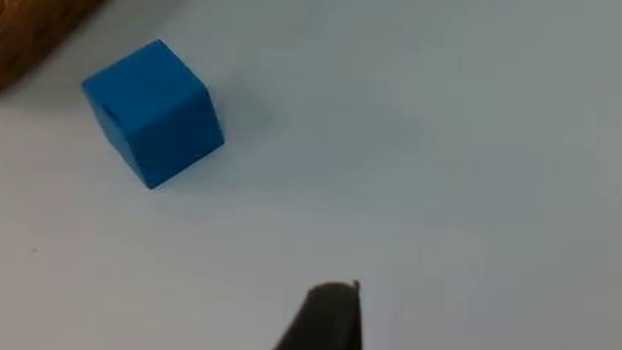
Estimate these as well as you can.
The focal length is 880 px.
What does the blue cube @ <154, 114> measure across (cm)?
6.0 centimeters.

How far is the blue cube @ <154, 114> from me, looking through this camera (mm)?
452 millimeters.

